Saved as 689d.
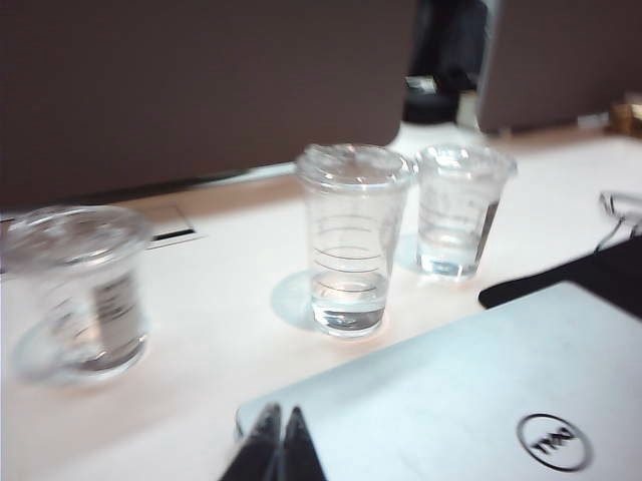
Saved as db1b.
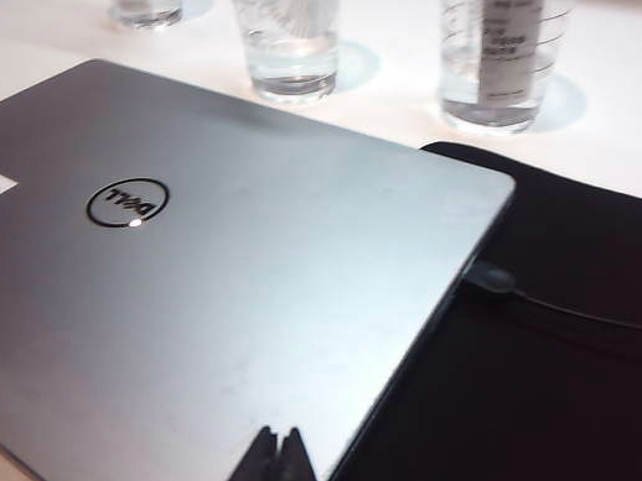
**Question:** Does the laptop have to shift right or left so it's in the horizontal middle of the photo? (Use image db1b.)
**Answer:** right

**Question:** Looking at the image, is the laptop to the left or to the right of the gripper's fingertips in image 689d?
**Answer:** right

